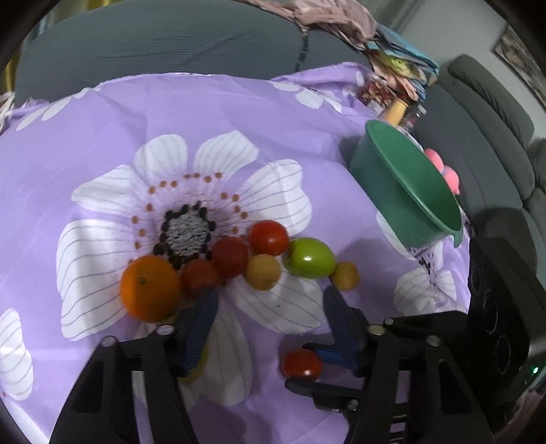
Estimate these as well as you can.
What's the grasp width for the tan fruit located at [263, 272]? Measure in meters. 0.025m
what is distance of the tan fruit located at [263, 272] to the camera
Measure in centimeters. 14.5cm
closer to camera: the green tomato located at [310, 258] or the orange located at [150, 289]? the orange
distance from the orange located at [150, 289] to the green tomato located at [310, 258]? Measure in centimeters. 11.3cm
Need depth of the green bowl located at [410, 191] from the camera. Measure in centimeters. 17.3cm
